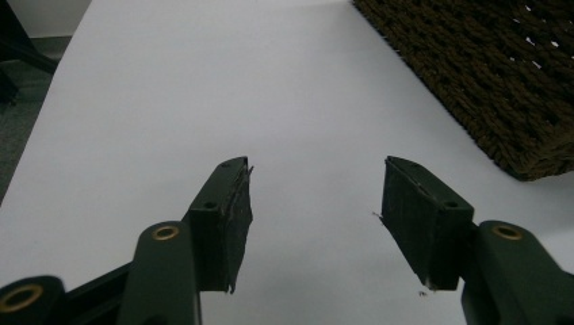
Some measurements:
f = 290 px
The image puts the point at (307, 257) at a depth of 14.1 cm.
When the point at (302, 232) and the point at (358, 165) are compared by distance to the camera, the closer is the point at (302, 232).
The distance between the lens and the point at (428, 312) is 12.7 cm.
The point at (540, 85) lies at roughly 15.2 cm from the camera.
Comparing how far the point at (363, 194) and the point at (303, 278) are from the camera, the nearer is the point at (303, 278).
